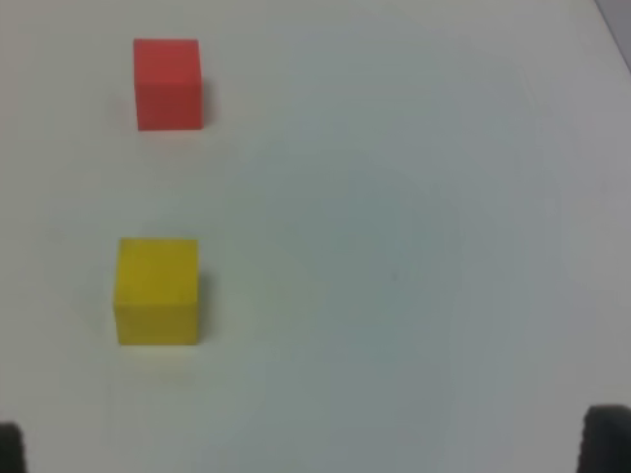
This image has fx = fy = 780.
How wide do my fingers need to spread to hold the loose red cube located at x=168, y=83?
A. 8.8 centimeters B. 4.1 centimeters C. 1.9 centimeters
B
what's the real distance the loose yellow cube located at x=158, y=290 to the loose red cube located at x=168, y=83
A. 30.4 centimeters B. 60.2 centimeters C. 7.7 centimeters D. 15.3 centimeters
D
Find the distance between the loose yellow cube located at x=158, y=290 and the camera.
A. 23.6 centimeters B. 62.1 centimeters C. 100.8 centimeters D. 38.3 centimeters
D
